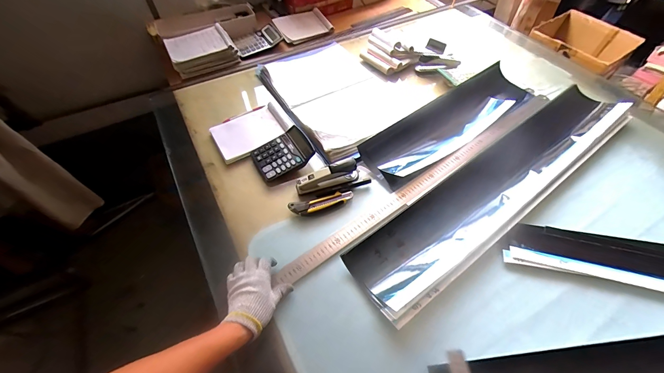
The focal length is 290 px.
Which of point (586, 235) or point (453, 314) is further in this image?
point (586, 235)

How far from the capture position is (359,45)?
1.11 meters

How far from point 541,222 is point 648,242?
0.22 metres

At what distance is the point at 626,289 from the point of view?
57.8 cm

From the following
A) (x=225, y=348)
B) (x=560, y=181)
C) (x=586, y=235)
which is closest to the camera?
(x=225, y=348)

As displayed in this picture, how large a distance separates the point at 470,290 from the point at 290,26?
1134mm

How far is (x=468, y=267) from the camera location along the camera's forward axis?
57.9 cm

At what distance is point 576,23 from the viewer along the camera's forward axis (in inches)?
67.16

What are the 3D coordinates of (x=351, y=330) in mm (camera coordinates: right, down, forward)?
(35, 260, 519)

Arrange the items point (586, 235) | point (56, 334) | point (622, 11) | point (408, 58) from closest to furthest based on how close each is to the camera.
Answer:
point (586, 235)
point (408, 58)
point (56, 334)
point (622, 11)

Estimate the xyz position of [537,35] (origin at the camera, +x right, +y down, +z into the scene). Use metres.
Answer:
(1.124, -0.827, 1.576)

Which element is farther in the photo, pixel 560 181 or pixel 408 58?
pixel 408 58

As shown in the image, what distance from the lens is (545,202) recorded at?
2.209 feet

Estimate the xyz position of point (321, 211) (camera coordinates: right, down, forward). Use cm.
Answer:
(-2.4, 5.7, 65.3)

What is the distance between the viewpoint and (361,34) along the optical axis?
1141 mm

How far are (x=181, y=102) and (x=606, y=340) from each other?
44.70 inches

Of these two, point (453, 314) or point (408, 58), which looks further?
point (408, 58)

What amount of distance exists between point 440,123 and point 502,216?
0.988 ft

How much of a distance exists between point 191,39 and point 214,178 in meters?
0.62

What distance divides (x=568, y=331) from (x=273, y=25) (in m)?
1.32

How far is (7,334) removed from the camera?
1.03 m

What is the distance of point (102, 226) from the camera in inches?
49.93

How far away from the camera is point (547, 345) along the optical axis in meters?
0.52
